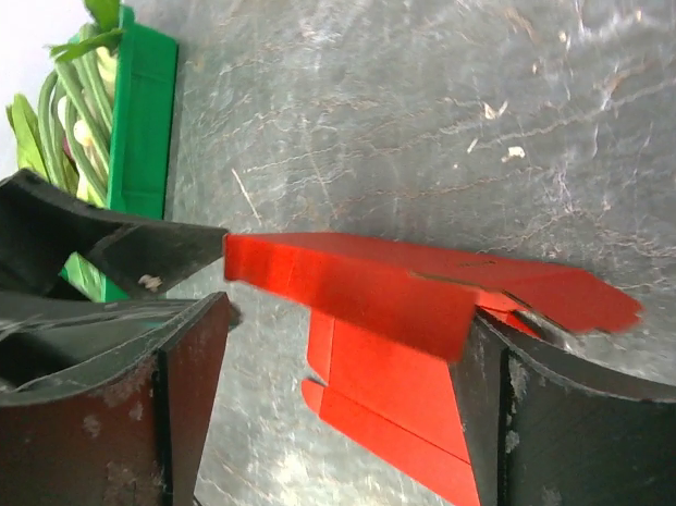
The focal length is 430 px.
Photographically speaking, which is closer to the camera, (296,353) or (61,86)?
(296,353)

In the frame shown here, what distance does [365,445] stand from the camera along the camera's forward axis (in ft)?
0.853

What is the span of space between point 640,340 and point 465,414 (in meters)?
0.090

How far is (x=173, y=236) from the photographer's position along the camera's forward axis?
9.73 inches

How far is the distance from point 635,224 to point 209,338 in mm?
163

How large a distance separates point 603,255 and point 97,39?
0.437 meters

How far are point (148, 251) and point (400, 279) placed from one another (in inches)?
6.81

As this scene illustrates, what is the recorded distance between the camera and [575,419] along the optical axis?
6.7 centimetres

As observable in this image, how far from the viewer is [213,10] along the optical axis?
405 millimetres

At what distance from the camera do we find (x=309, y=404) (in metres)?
0.300

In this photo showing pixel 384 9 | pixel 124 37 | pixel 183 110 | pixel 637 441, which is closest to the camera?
pixel 637 441

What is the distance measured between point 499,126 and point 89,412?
0.654ft

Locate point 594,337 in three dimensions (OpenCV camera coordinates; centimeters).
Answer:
(10.6, 3.5, 17.4)

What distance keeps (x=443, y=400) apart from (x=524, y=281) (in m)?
0.108

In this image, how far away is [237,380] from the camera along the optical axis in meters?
0.373

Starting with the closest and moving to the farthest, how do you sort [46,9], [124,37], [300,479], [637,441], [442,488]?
[637,441] → [442,488] → [300,479] → [124,37] → [46,9]

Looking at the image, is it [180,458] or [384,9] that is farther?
[384,9]

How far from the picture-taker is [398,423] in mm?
241

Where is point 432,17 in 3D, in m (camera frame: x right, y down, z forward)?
(0.052, -0.129, 0.230)

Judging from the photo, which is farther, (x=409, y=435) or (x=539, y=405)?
(x=409, y=435)

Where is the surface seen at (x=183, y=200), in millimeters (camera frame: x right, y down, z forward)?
(-165, -56, 452)

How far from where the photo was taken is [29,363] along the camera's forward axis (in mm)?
169

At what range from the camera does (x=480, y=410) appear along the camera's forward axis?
110 mm
